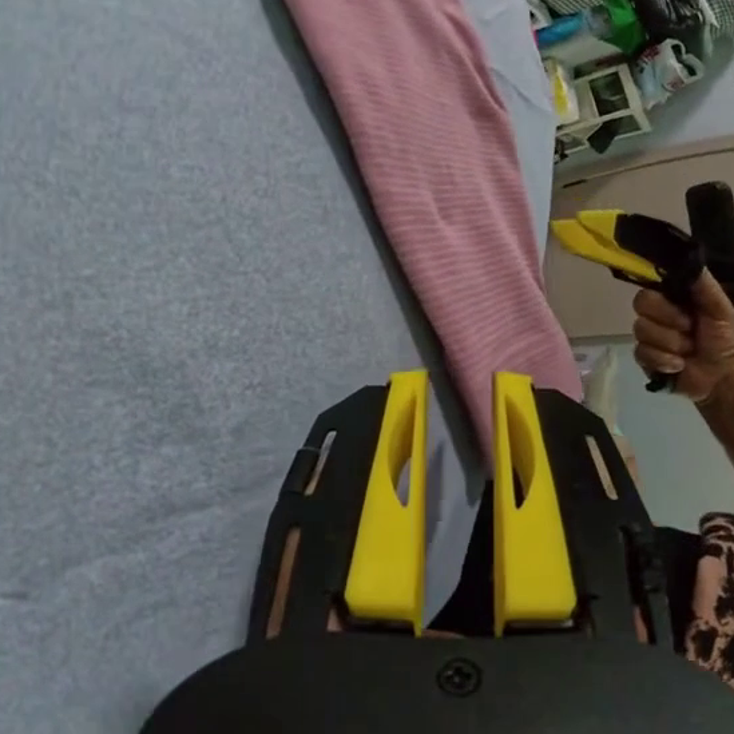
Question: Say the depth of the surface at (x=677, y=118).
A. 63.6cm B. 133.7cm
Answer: B.

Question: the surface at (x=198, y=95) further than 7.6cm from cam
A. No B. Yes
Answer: B.

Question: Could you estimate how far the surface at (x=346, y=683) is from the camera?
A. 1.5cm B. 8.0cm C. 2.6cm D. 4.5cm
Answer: D.

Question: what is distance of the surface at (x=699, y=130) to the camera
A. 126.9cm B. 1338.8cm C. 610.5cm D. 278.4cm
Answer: A.

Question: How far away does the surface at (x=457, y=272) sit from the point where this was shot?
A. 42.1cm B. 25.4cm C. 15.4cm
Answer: B.

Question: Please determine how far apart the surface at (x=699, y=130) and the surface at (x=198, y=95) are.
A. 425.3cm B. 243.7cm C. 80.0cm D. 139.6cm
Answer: B.

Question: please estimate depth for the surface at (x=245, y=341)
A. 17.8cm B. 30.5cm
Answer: A.

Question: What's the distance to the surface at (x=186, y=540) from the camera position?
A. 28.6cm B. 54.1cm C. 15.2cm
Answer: C.

